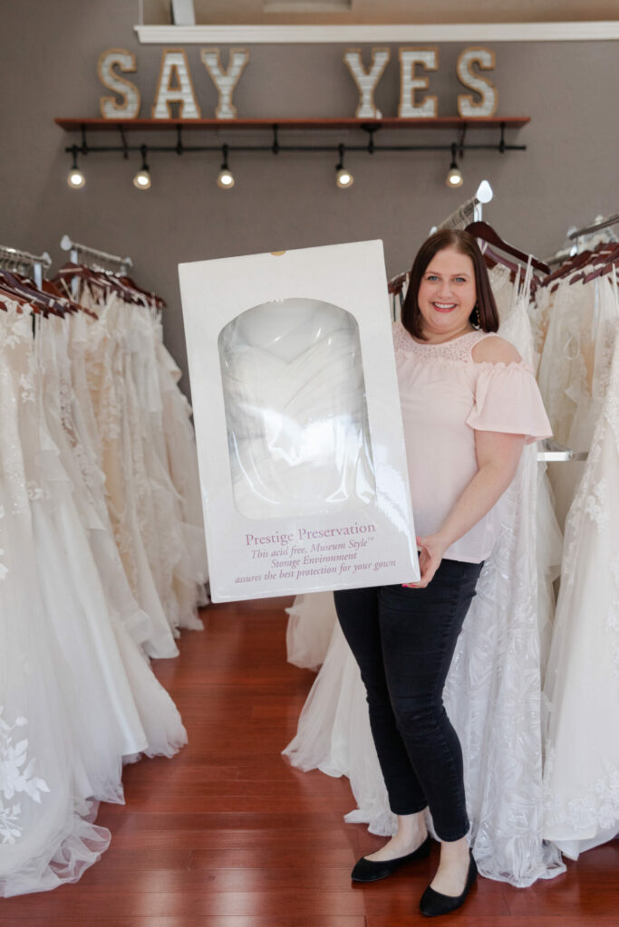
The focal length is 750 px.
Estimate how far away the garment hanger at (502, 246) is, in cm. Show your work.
Opposite edges: (471, 222), (545, 274)
Physical size ≈ 23.4 cm
Size in pixels = sqrt((545 - 471)^2 + (274 - 222)^2) = 90 px
Distance = focal length * physical size / size in pixels = 750 * 23.4 / 90 = 195.0 cm
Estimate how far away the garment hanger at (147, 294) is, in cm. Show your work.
Opposite edges: (119, 277), (166, 308)
Physical size ≈ 31.6 cm
Size in pixels = sqrt((166 - 119)^2 + (308 - 277)^2) = 56 px
Distance = focal length * physical size / size in pixels = 750 * 31.6 / 56 = 423.2 cm
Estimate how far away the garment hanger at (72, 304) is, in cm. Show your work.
Opposite edges: (48, 280), (95, 319)
Physical size ≈ 23.9 cm
Size in pixels = sqrt((95 - 48)^2 + (319 - 280)^2) = 61 px
Distance = focal length * physical size / size in pixels = 750 * 23.9 / 61 = 293.9 cm
